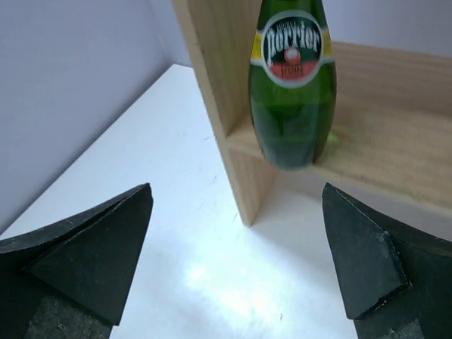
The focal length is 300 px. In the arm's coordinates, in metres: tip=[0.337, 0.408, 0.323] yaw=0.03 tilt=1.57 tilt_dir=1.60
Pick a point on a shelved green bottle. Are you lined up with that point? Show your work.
Shelved green bottle: at (291, 82)
Going straight down, the gripper lands at: (279, 319)
Offset right in the picture ~ 0.035 m
Offset up in the picture ~ 0.077 m
Picture right, in the arm's axes = (cos(yaw), sin(yaw)) = (cos(0.03), sin(0.03)) = (1.000, 0.030)
Picture up, in the arm's axes = (-sin(yaw), cos(yaw)) = (-0.030, 1.000)
Move = offset right * picture right + offset up * picture up = 0.035 * (1.000, 0.030) + 0.077 * (-0.030, 1.000) = (0.033, 0.078) m
New position = tip + move = (0.337, 0.408) + (0.033, 0.078) = (0.370, 0.486) m
Distance to move = sqrt(0.033**2 + 0.078**2) = 0.085 m
Lined up (within 0.02 m)? 0.085 >= 0.02, so no
